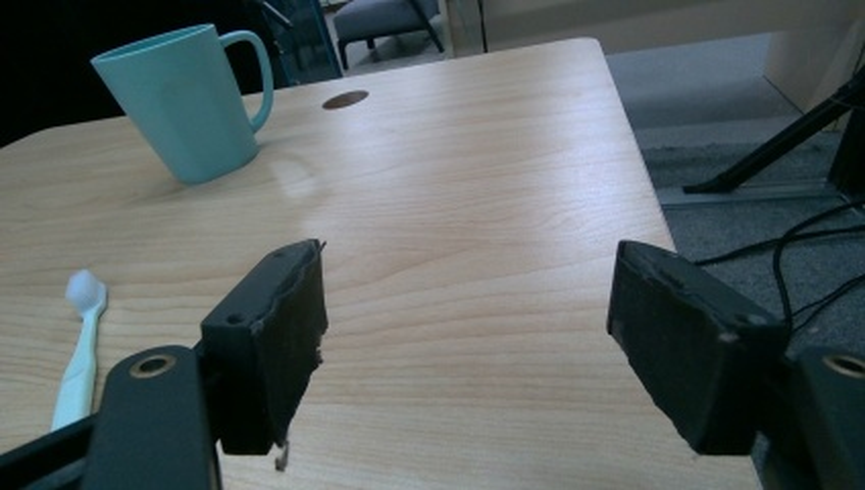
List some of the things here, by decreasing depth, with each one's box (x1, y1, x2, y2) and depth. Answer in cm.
teal mug: [92, 24, 273, 184]; 30.8 cm
light blue toothbrush: [51, 270, 106, 431]; 23.5 cm

